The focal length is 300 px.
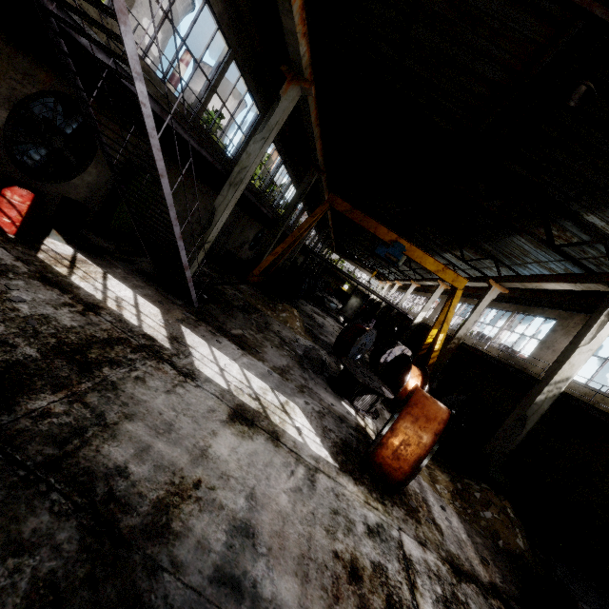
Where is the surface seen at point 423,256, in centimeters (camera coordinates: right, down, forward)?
(684, -275, 1745)

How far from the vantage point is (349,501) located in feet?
17.0

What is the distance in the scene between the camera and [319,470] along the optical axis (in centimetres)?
548

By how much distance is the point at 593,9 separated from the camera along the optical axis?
4434 millimetres

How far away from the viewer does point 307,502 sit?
4.57 m

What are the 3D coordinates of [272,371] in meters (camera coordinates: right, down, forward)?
(-0.86, 1.81, 8.23)

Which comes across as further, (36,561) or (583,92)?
(583,92)

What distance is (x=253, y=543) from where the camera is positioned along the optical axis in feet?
11.4

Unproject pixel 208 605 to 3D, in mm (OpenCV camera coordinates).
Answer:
(-848, 2670, 2699)

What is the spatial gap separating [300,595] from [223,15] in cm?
1382

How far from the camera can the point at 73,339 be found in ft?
15.5

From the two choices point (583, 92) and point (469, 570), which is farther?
point (469, 570)

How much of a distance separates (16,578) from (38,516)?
1.49ft

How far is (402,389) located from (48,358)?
415 inches

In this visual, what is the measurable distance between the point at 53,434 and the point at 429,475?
27.8ft

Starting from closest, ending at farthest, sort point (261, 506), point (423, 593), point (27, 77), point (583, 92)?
1. point (261, 506)
2. point (423, 593)
3. point (583, 92)
4. point (27, 77)

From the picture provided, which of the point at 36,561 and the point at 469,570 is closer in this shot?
the point at 36,561

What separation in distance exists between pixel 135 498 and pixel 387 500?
4750 mm

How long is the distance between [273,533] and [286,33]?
1119 cm

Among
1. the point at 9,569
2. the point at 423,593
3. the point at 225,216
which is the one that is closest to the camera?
the point at 9,569

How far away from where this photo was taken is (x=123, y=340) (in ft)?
17.9

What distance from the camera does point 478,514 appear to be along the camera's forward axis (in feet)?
24.5

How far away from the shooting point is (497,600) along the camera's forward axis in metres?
5.18
